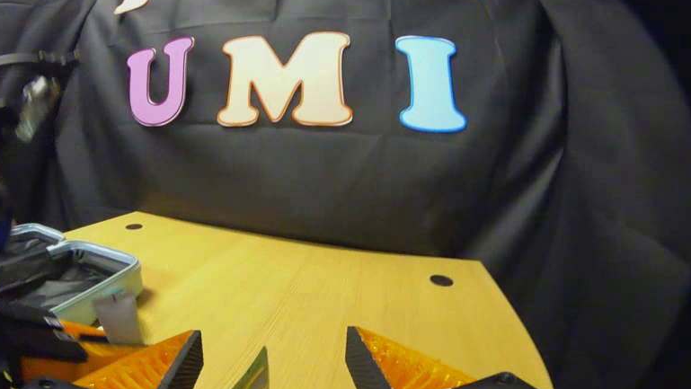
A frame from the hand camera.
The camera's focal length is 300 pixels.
How far does the table at (330,306) lie from the point of view of this shot? No need to be exact. That's 465 mm.
Please determine how far apart the point at (514,251) and the table at (330,306) are. No need to be exact. Looks like 619 mm.
Tell me the distance between the camera and the point at (208,7). No need to be exact. Close to 658 mm.
Q: distance between the point at (329,11) and the point at (225,268)? No need to be exact. About 819 mm apart.
what is distance between the point at (208,7) and the point at (102,225)
No need to be exact. Approximately 863 mm.
Hey, which is nearer the camera, the point at (225,49) or the point at (283,293)? I'd say the point at (283,293).
what's the real distance the point at (225,49) to the point at (283,293)
No need to be exact. It comes to 743 mm.
